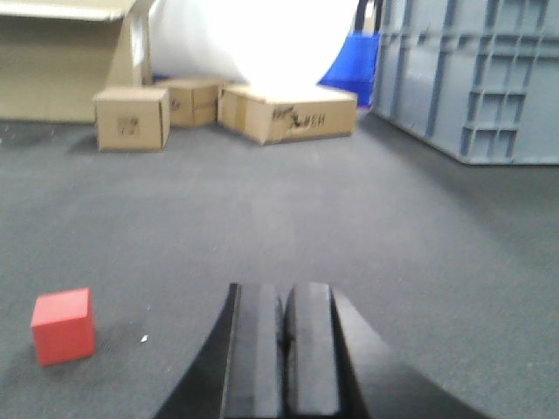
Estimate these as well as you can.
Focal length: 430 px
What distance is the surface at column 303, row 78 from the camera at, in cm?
126.6
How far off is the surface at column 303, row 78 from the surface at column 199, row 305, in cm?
99.2
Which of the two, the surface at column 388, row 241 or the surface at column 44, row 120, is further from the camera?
surface at column 44, row 120
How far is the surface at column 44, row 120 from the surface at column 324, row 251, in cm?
84.4
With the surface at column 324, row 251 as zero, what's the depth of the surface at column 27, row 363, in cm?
-17.5
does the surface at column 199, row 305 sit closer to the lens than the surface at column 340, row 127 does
Yes.
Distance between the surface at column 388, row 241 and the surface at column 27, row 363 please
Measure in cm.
38.0
